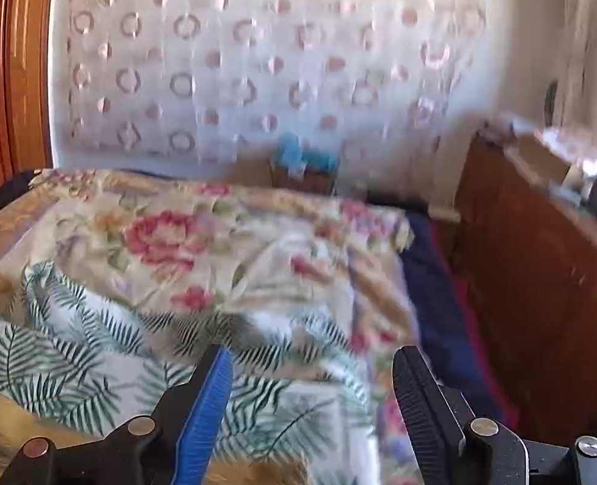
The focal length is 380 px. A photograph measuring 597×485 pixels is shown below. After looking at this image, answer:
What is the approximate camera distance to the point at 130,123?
1.884 m

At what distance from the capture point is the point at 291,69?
1.794 m

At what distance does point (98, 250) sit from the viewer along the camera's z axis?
88.7 centimetres

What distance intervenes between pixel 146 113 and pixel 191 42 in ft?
1.477

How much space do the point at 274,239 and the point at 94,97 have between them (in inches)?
59.51

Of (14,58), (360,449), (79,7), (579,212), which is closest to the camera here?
(360,449)

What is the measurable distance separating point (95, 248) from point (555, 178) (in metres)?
1.734

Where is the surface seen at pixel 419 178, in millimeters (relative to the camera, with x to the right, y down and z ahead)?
(692, -375, 2099)

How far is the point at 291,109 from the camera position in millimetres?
1903

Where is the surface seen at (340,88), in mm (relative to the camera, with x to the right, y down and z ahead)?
(211, -794, 1850)

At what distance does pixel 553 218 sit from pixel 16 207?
6.333 ft

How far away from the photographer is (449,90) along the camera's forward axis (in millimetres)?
1842

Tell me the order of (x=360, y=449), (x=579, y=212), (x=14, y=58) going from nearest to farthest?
(x=360, y=449) → (x=14, y=58) → (x=579, y=212)

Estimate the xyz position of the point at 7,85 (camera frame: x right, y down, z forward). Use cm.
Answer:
(-89.8, -49.7, 84.6)

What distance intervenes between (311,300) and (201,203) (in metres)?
0.533

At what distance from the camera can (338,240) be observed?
114.9cm

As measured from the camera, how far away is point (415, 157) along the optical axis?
203.8cm

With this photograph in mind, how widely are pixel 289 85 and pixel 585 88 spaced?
1589 millimetres

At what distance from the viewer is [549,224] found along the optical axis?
1320mm

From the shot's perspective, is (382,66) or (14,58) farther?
(382,66)

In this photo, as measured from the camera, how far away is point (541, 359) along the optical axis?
4.163 ft

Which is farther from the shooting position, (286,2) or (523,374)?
(286,2)

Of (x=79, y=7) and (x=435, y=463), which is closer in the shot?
(x=435, y=463)
